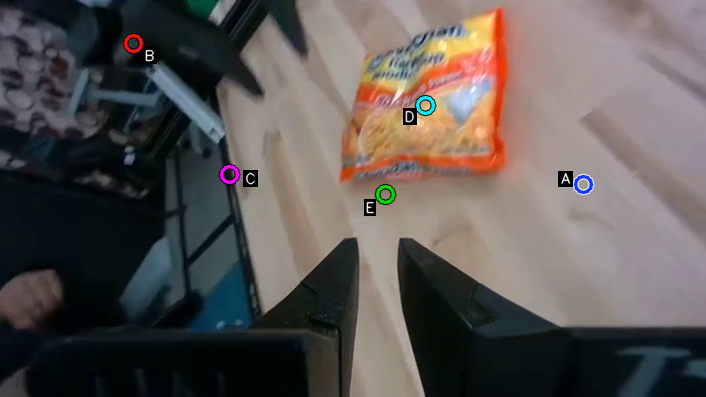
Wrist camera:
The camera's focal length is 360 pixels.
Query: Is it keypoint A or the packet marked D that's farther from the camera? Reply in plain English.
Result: The packet marked D is the more distant one.
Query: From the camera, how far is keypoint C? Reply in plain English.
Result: I'd estimate 0.477 m.
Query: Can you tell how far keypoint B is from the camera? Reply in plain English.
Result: Keypoint B sits about 0.230 m away.
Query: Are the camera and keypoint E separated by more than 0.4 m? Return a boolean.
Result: false
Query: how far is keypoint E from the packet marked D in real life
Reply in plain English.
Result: 0.082 m or so.
